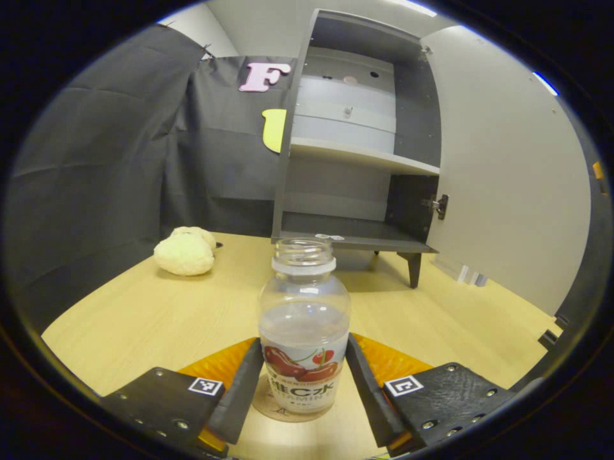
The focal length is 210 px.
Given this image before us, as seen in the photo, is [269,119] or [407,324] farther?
[269,119]

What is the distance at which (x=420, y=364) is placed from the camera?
8.1 centimetres

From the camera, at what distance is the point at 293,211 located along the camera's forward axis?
0.608 metres

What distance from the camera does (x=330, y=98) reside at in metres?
0.549

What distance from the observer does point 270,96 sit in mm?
895

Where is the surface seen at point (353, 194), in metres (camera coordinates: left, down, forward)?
(-0.145, -0.126, 0.619)

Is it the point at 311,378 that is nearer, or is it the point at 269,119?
the point at 311,378

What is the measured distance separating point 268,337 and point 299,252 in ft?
0.201

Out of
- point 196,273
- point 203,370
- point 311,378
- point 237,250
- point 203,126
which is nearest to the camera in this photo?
point 203,370

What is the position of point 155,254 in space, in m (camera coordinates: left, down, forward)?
(0.344, 0.063, 0.367)

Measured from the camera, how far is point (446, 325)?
0.985 ft

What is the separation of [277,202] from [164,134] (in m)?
0.881

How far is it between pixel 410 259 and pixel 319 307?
421 millimetres

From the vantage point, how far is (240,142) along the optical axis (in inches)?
32.63

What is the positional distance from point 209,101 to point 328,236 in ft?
3.454

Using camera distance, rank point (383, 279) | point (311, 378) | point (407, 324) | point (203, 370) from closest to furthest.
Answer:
point (203, 370) → point (311, 378) → point (407, 324) → point (383, 279)

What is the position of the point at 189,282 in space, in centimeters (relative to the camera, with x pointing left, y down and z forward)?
(26.1, 13.3, 38.8)

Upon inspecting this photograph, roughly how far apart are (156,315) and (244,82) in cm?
133.8

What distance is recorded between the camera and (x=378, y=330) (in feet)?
0.986

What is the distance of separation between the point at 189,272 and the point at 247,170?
610mm

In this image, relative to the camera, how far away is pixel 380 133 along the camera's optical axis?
594mm

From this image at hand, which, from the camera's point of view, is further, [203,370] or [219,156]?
[219,156]

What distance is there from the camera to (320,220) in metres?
0.547
